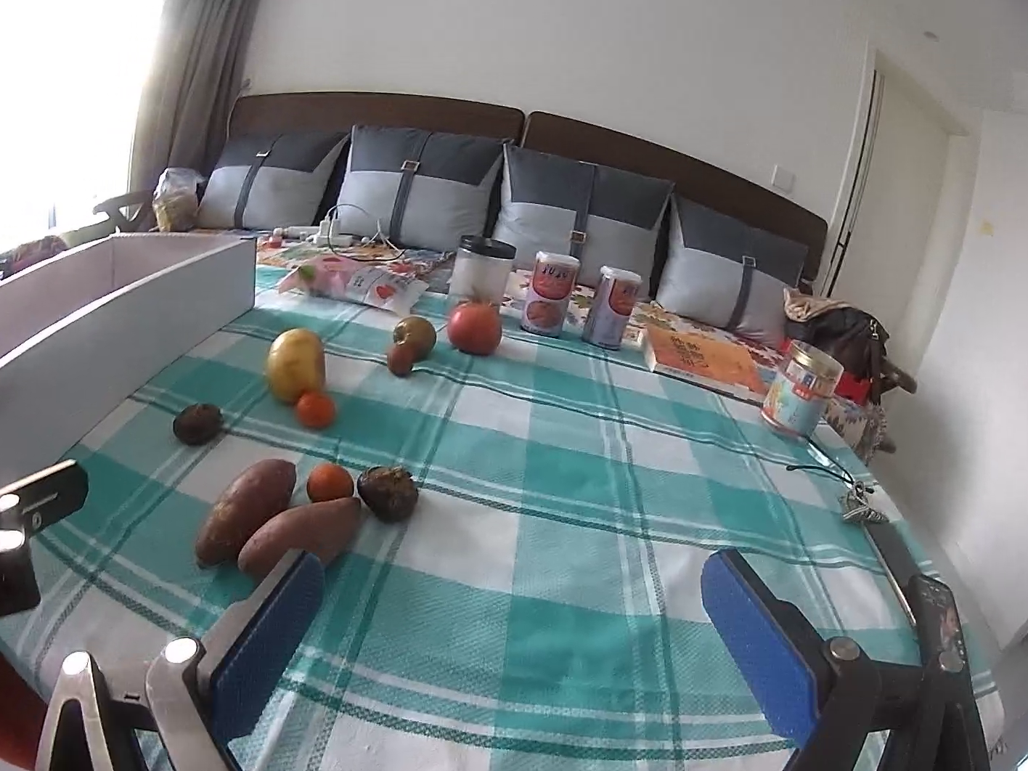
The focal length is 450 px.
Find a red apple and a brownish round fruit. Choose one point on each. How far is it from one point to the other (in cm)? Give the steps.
Red apple: pixel (472, 325), depth ~ 52.4 cm
Brownish round fruit: pixel (416, 332), depth ~ 48.1 cm
Difference across the image ~ 6.2 cm
Depth difference = 52.4 - 48.1 = 4.3 cm
Total distance = sqrt(difference across the image**2 + depth difference**2) = sqrt(6.2**2 + 4.3**2) = 7.5 cm
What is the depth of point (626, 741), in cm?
18.1
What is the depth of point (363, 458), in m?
0.333
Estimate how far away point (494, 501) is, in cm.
32.7
